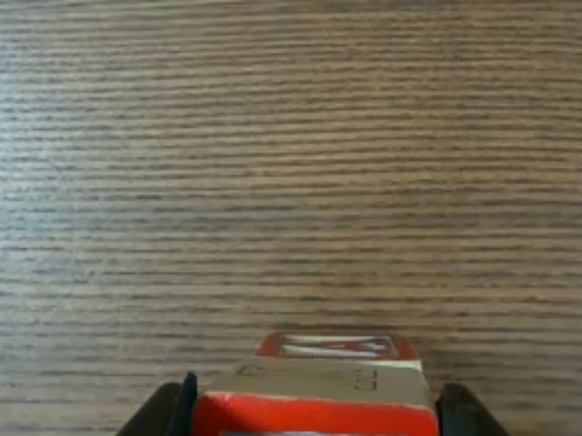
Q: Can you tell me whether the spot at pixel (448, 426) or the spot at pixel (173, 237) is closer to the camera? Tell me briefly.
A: It looks like the spot at pixel (448, 426) is nearer.
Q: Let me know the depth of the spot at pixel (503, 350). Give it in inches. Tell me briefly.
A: The depth is 6.1 inches.
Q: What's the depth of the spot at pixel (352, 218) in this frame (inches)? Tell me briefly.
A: Depth: 6.2 inches.
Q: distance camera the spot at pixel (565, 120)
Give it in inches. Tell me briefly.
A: Maybe 6.1 inches.
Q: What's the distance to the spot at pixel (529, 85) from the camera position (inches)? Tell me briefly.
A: It's roughly 6.1 inches from the lens.
